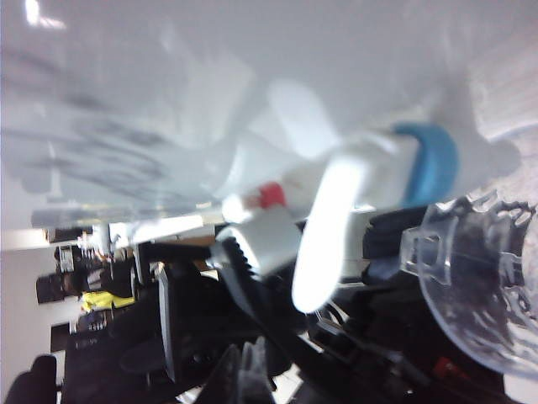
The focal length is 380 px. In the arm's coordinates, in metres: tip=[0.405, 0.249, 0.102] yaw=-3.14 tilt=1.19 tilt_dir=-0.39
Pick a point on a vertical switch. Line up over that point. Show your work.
Vertical switch: pixel (324, 236)
Spot straight below the gripper: (345, 326)
Gap right in the image ≈ -0.009 m
Gap up in the image ≈ 0.024 m
Image right, in the arm's axes = (cos(yaw), sin(yaw)) = (cos(-3.14), sin(-3.14)) = (-1.000, -0.002)
Image up, in the arm's axes = (-sin(yaw), cos(yaw)) = (0.002, -1.000)
Move = gap right × image right + gap up × image up = -0.009 × (-1.000, -0.002) + 0.024 × (0.002, -1.000) = (0.009, -0.024) m
Target = tip + move = (0.405, 0.249) + (0.009, -0.024) = (0.414, 0.225) m
Length of the move = √(0.009² + (-0.024)²) = 0.026 m
Lined up before the move (within 0.02 m)? 0.026 ≥ 0.02, so no
